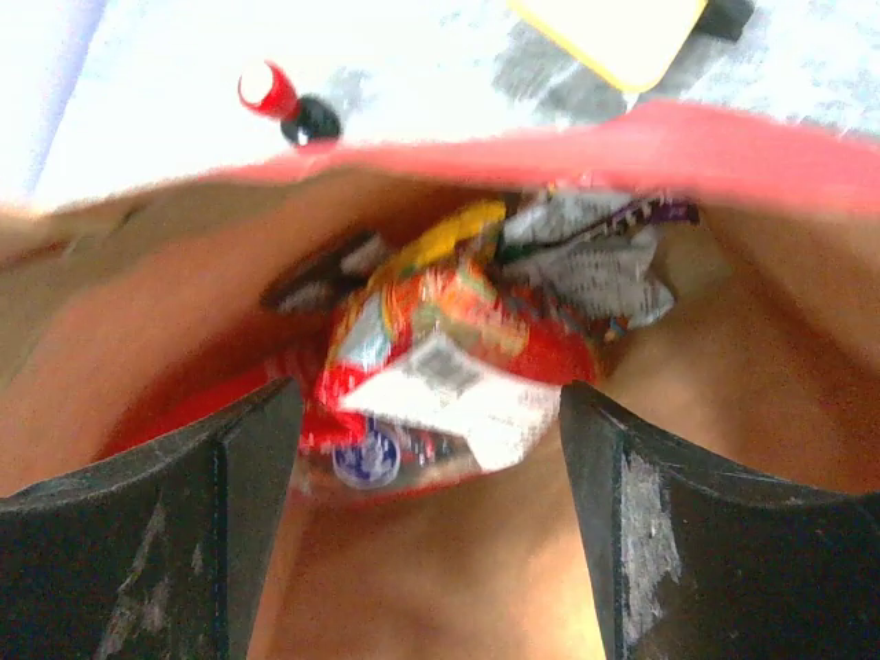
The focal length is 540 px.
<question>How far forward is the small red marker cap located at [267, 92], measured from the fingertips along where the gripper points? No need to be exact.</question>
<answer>0.26m</answer>
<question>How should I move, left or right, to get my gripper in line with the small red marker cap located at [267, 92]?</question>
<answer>Left</answer>
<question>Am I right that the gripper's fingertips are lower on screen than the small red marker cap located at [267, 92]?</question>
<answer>Yes</answer>
